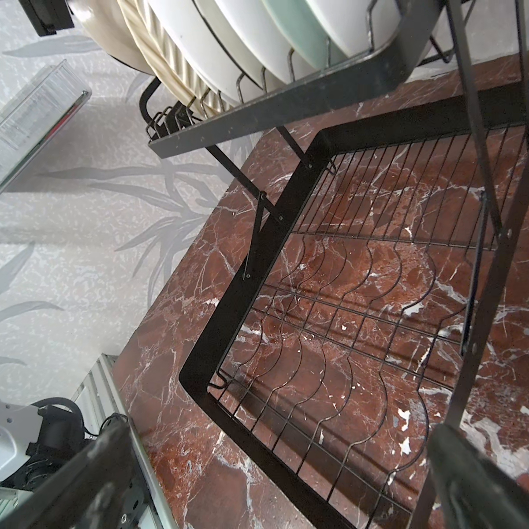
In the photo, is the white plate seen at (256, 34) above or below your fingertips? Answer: above
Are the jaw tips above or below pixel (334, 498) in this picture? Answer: above
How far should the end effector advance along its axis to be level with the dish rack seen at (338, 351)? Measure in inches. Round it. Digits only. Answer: 8
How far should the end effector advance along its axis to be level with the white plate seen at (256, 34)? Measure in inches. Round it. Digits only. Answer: 4
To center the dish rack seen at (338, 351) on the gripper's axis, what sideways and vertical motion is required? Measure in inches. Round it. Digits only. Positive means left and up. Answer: [-3, -6]
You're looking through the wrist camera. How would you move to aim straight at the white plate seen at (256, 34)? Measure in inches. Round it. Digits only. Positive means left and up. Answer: [0, 5]
